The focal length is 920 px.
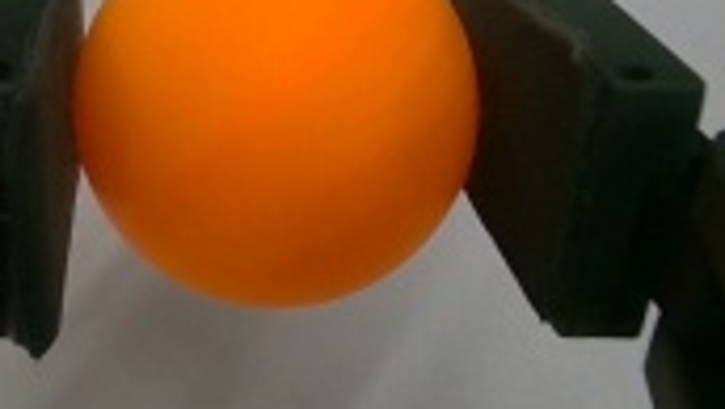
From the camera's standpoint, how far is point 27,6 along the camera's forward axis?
0.089 m

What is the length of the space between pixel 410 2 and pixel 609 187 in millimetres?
26

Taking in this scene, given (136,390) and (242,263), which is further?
(136,390)

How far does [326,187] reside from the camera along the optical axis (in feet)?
0.288

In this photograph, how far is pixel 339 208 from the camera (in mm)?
89

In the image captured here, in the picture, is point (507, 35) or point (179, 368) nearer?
point (507, 35)

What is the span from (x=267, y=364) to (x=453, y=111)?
56mm

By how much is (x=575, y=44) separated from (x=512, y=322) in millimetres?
67

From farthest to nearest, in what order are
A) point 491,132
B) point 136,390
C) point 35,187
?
point 136,390 → point 491,132 → point 35,187

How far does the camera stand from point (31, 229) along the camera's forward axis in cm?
8.3

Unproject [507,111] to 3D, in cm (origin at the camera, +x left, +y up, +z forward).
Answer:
(-1.5, 1.0, 10.1)

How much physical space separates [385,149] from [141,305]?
59 millimetres

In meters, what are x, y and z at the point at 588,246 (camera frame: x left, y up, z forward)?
(-0.021, -0.004, 0.092)

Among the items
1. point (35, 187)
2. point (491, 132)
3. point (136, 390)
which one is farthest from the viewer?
point (136, 390)

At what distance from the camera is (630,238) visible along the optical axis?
0.092 metres

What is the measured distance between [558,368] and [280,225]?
0.073m

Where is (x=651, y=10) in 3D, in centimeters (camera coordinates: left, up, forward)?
(-5.2, 3.6, 17.5)

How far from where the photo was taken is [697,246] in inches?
3.42

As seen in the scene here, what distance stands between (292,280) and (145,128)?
0.021 meters

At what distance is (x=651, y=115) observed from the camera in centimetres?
8.5

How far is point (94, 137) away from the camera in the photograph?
0.094 metres

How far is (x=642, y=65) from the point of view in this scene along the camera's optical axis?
8.8cm
